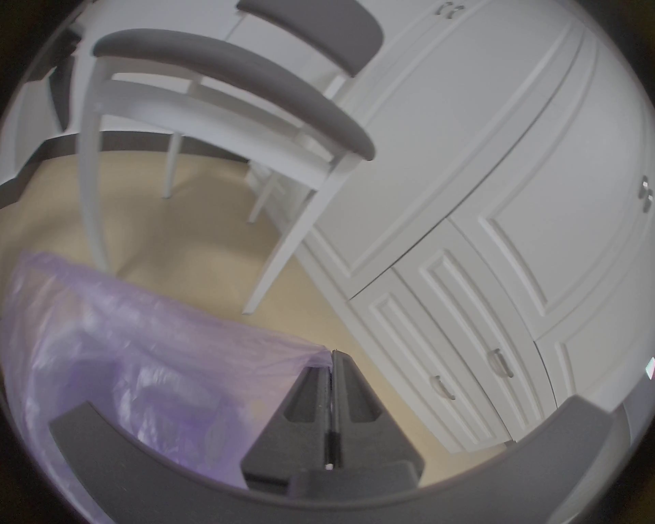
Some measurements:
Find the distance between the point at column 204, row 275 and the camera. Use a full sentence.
The image puts the point at column 204, row 275 at a depth of 40.2 cm.
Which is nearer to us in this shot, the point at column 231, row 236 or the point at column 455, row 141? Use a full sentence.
Comparing how far the point at column 231, row 236 and the point at column 455, row 141 are from the camera, the nearer is the point at column 455, row 141.
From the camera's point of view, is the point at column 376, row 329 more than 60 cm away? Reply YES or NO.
NO
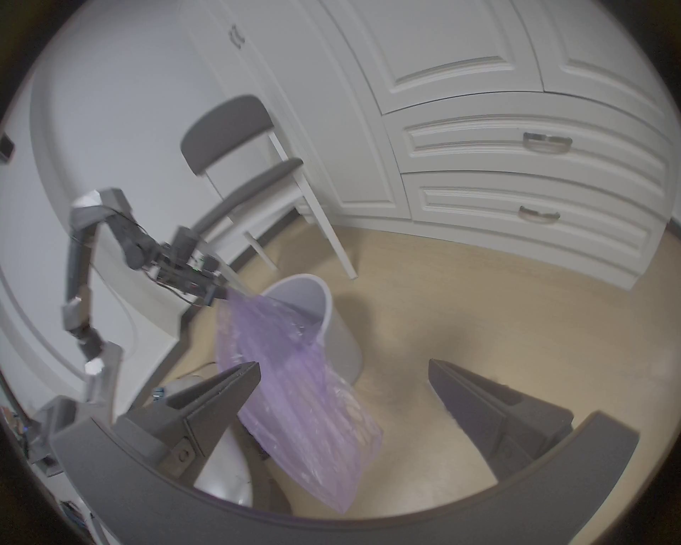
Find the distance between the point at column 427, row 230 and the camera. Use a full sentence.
The image puts the point at column 427, row 230 at a depth of 63.1 cm.
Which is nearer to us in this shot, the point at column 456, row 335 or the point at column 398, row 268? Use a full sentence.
Comparing how far the point at column 456, row 335 and the point at column 398, row 268 are from the camera, the nearer is the point at column 456, row 335.
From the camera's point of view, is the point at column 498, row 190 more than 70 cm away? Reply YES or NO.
NO
